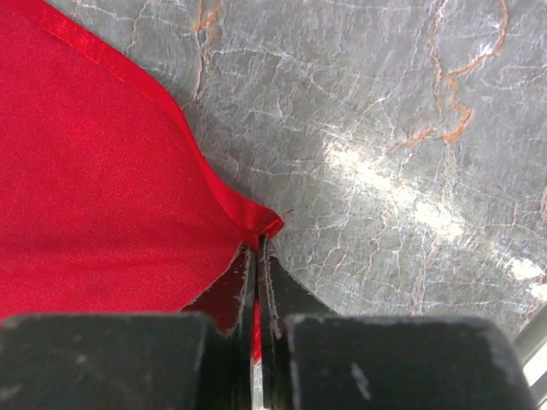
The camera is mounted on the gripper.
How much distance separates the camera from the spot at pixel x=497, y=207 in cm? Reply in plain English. The distance from the camera to the spot at pixel x=497, y=207 is 14.7cm.
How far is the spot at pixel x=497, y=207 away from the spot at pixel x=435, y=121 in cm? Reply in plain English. The spot at pixel x=497, y=207 and the spot at pixel x=435, y=121 sit about 4.2cm from each other.
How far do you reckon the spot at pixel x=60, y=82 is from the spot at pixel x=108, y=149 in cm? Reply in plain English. A string stretched from the spot at pixel x=60, y=82 to the spot at pixel x=108, y=149 would measure 3.1cm.
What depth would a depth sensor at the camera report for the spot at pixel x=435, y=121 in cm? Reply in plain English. The spot at pixel x=435, y=121 sits 14.0cm from the camera.
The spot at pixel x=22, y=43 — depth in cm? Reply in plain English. The estimated depth of the spot at pixel x=22, y=43 from the camera is 13.6cm.
